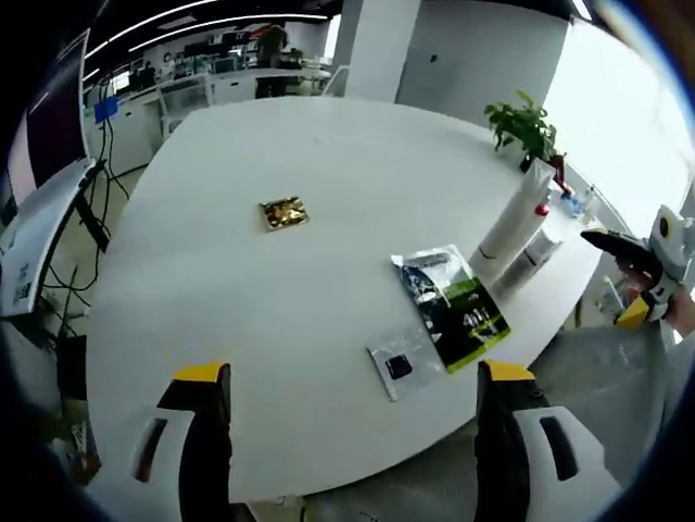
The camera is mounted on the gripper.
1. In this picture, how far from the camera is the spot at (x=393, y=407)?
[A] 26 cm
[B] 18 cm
[B] 18 cm
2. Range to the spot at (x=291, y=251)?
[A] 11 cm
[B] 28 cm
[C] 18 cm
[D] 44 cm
[B] 28 cm
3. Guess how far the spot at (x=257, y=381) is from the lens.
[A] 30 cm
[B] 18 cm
[B] 18 cm
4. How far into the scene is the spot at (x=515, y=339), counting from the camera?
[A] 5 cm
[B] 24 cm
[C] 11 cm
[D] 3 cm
[B] 24 cm
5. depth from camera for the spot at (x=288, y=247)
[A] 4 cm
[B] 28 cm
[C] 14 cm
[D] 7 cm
[B] 28 cm
